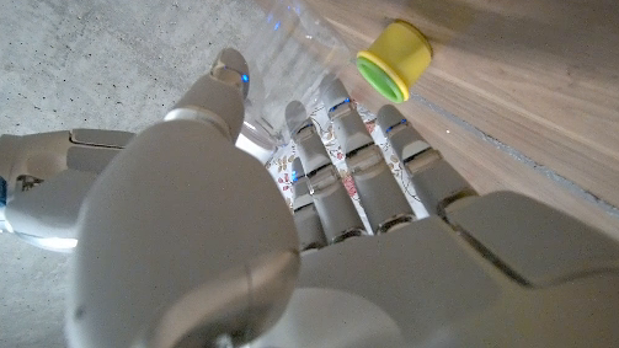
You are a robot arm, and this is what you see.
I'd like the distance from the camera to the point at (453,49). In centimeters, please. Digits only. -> 19.5
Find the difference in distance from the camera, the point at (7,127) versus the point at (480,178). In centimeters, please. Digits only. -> 17.3
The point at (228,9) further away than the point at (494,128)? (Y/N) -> Y
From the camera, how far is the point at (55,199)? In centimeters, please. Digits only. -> 13.4
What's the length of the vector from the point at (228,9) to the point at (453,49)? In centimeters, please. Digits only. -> 65.1
